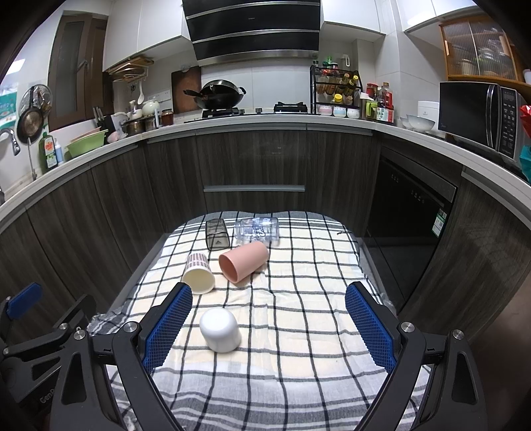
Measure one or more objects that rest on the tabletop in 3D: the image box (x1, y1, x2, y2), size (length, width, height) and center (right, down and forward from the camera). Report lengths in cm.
- white cup: [199, 307, 241, 353], [5.9, 5.5, 6.7], [-7.6, 20.2, 30.2] cm

